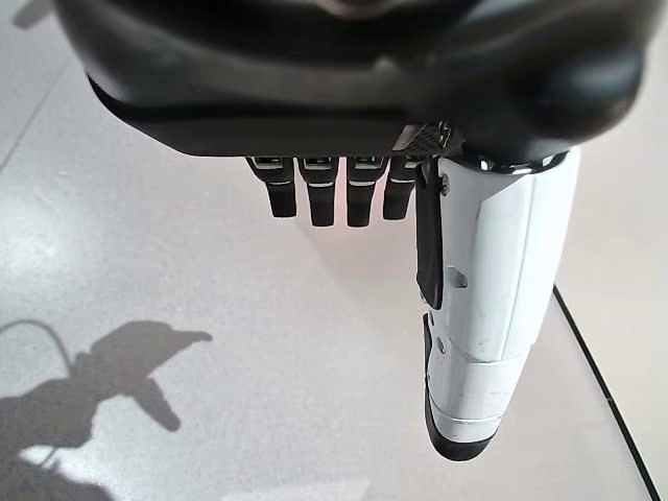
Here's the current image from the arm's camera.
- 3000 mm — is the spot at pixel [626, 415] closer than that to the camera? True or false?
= True.
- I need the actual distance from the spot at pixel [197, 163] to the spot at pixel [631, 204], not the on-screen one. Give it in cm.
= 161.9
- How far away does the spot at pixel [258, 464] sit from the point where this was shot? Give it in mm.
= 545
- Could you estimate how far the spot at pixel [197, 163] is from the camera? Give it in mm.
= 763
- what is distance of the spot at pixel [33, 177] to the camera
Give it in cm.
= 54.3
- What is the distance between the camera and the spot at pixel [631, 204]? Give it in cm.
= 136.8
